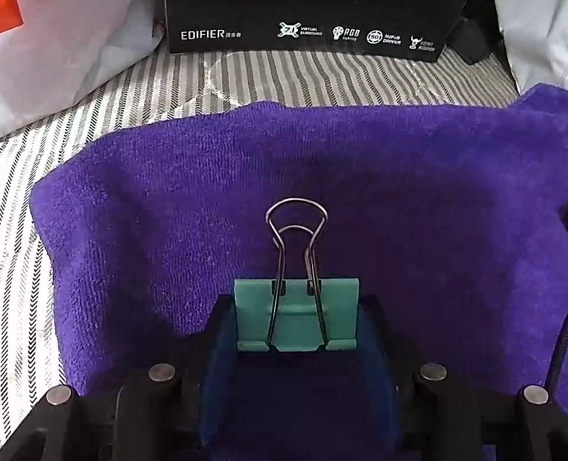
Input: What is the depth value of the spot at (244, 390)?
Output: 11.6 centimeters
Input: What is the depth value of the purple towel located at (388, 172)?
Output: 16.2 centimeters
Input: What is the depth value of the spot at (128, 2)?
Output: 16.0 centimeters
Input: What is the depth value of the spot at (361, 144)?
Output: 15.1 centimeters
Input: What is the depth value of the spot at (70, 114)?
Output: 17.5 centimeters
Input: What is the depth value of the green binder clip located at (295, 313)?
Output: 11.7 centimeters
